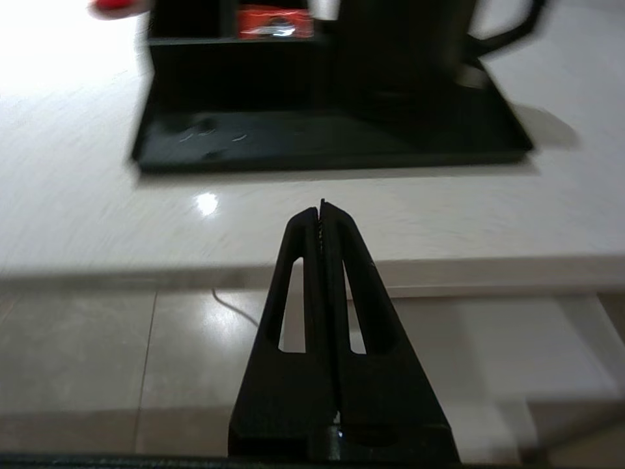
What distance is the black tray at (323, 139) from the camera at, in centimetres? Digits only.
38.9
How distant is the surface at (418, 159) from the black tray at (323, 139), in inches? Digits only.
3.4
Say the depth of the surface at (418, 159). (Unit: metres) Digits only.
0.369
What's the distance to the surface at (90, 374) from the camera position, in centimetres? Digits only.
103.8
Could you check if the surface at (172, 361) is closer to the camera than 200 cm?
Yes.
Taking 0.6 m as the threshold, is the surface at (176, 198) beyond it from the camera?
No.
